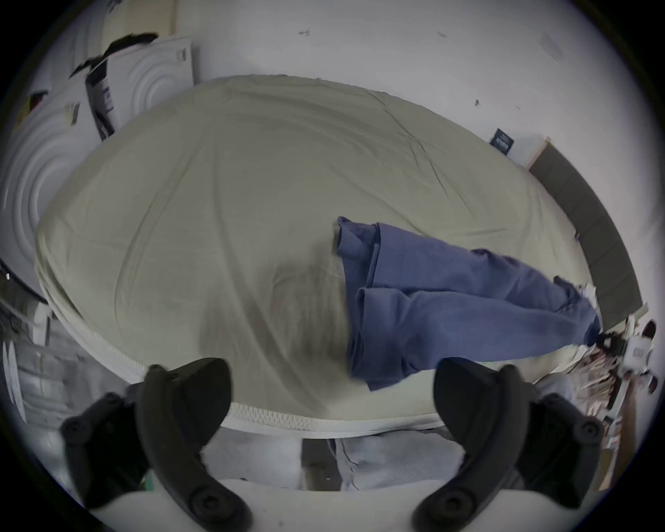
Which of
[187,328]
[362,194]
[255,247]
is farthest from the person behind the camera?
[362,194]

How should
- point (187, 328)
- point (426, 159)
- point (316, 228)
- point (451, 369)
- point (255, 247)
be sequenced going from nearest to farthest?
1. point (451, 369)
2. point (187, 328)
3. point (255, 247)
4. point (316, 228)
5. point (426, 159)

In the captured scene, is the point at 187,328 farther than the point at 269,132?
No

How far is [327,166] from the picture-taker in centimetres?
22.2

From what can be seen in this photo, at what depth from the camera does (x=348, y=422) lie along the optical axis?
0.362 ft

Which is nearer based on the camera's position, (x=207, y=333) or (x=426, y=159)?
(x=207, y=333)

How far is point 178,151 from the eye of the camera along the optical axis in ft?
0.647

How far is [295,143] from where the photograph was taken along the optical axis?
0.773 feet

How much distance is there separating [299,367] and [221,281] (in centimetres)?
8.6

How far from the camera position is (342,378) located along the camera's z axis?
124 mm

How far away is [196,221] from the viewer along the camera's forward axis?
6.04 inches

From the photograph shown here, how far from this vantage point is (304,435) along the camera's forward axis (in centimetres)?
10.4

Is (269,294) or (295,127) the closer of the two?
(269,294)

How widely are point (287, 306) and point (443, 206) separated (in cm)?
23.8

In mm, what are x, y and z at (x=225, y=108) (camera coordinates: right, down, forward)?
(-215, -320, 274)

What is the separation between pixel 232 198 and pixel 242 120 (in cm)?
21.0

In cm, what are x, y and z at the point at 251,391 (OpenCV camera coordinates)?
(-5.4, 8.4, 10.8)

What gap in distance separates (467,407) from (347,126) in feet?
1.261

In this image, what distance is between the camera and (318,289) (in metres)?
0.149

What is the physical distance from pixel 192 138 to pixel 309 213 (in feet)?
0.838

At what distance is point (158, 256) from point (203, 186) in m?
0.091

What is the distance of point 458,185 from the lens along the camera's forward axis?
28.0 centimetres

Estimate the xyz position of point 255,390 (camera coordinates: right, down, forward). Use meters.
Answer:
(-0.052, 0.083, 0.109)
